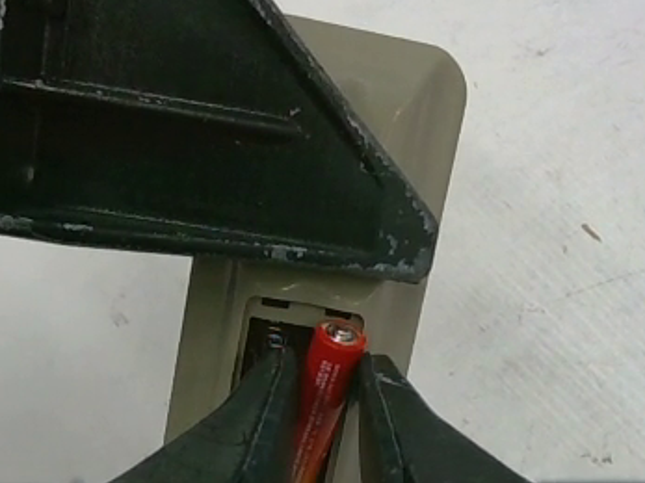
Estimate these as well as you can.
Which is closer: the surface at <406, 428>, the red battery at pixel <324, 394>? The surface at <406, 428>.
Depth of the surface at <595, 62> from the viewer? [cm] Approx. 41.6 cm.
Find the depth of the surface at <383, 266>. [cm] Approx. 13.6 cm.
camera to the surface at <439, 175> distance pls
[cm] Approx. 14.8 cm.
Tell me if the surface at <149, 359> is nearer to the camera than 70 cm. Yes.
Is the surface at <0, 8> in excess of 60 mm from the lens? Yes.
